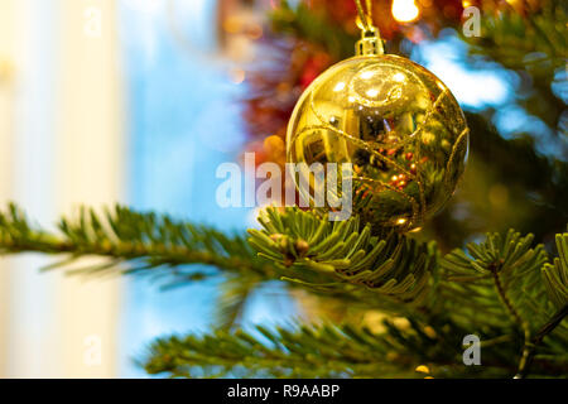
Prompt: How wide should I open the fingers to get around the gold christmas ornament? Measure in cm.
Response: 5.8

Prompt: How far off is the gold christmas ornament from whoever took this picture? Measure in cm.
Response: 28.7

